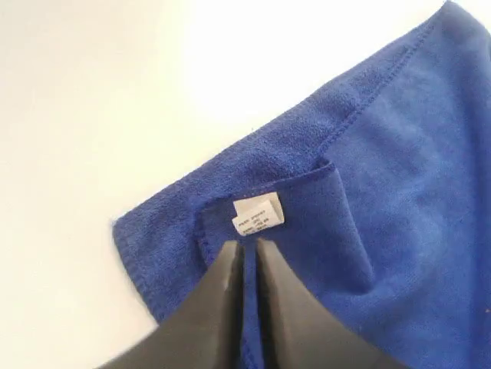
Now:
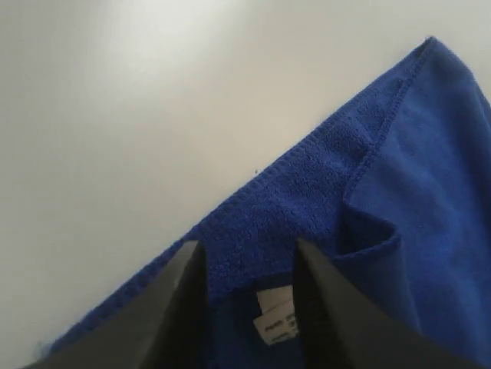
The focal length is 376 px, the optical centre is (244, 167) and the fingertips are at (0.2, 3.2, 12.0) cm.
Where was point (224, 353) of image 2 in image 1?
[212, 237]
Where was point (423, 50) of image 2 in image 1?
[438, 14]
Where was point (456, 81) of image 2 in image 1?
[467, 40]
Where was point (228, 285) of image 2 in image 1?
[214, 196]
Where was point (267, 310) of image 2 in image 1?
[240, 213]
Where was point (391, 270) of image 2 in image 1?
[326, 189]
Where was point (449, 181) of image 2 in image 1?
[442, 134]
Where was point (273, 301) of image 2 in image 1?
[244, 208]
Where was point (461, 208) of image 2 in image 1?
[450, 158]
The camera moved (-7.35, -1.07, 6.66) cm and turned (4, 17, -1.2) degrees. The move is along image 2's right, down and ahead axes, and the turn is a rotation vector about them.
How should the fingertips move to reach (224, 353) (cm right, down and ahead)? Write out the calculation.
Match in image 1: (212, 237)
Lens distortion: small
Without the rotation = (212, 237) rotated by (-4, -17, 1.2) degrees = (90, 269)
Disparity in x = 90 - 224 = -134 px
Pixels from centre = 90 - 244 = -154 px
Depth = (focal length × move right - pixels from centre × move ahead) / disparity = (376 × (-7.35) - (-154) × 6.66) / (-134) = (-2763.6 - (-1025.64)) / (-134) = -1737.96 / (-134) = 13.0 cm
Right of the camera = (x - centre x) × depth / focal length = (224 - 244) × 13.0 / 376 = -0.7 cm
Down from the camera = (y - centre y) × depth / focal length = (353 - 167) × 13.0 / 376 = 6.4 cm
Offset = (right, down, depth) - fingertips = (-0.7, 6.4, 13.0) - (0.2, 3.2, 12.0) = (-0.9, 3.2, 1.0) cm
Between the fingers? no
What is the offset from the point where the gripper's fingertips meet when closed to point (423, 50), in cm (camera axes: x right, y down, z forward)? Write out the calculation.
Match in image 1: (438, 14)
Lens distortion: small
Without the rotation = (438, 14) rotated by (-4, -17, 1.2) degrees = (312, 59)
Disparity in x = 312 - 423 = -111 px
Pixels from centre = 312 - 244 = 68 px
Depth = (focal length × move right - pixels from centre × move ahead) / disparity = (376 × (-7.35) - 68 × 6.66) / (-111) = (-2763.6 - 452.88) / (-111) = -3216.48 / (-111) = 29.0 cm
Right of the camera ≈ 13.6 cm
Down from the camera ≈ -8.9 cm
Offset = (right, down, depth) - fingertips = (13.6, -8.9, 29.0) - (0.2, 3.2, 12.0) = (13.4, -12.1, 17.0) cm
Between the fingers? no
